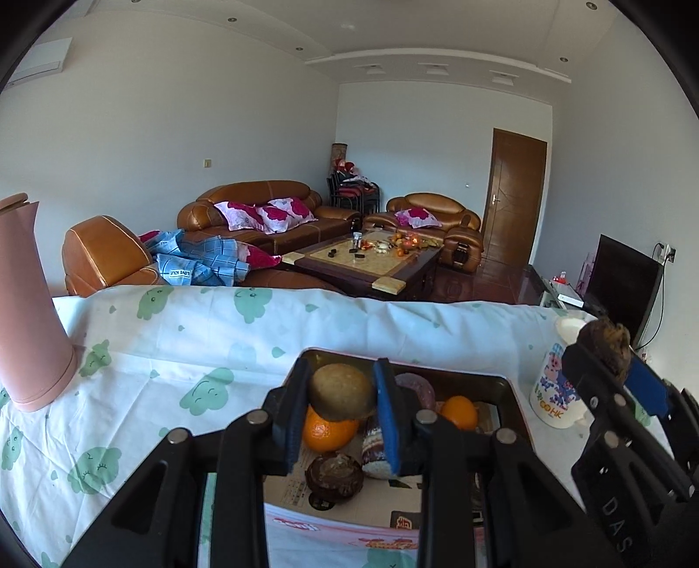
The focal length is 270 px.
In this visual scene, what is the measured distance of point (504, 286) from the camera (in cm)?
286.3

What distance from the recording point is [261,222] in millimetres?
2298

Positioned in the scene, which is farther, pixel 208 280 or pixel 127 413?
pixel 208 280

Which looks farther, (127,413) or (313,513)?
(127,413)

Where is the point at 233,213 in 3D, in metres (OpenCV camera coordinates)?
(-0.951, -0.760, 2.147)

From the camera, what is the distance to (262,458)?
0.07 meters

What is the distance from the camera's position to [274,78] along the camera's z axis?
8.255ft

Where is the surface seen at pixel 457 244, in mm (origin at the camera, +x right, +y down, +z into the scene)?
(1356, -645, 2887)

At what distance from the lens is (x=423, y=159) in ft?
11.83

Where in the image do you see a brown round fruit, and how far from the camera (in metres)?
(340, 391), 0.099 metres

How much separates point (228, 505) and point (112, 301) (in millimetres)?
361

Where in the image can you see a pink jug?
[26, 306]

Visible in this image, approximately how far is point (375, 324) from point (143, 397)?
0.855 ft

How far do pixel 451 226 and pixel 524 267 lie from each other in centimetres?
154.4

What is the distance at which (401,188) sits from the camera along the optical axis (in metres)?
3.93

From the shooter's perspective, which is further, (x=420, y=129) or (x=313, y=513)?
(x=420, y=129)

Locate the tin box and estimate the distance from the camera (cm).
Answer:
[509, 389], 20.2 cm

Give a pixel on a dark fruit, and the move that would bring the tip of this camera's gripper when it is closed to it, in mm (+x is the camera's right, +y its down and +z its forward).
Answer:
(334,476), offset (-4, 83, 18)

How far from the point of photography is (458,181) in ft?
11.51

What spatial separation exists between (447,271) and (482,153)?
2.06 m

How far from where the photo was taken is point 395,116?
11.507 ft
